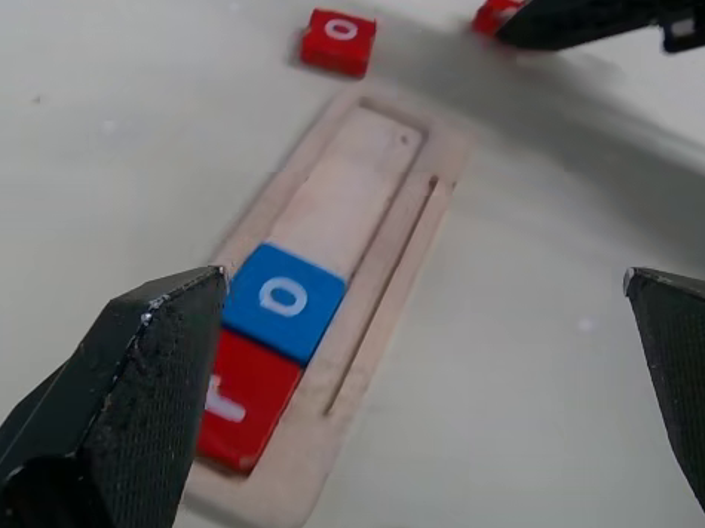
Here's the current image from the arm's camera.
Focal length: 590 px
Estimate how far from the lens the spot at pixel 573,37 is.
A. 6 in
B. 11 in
B
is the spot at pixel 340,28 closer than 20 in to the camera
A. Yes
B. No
A
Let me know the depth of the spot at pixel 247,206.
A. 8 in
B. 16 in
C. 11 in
A
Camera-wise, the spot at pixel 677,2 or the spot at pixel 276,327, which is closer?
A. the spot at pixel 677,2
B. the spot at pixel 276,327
B
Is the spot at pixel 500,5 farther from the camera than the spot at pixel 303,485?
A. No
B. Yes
B
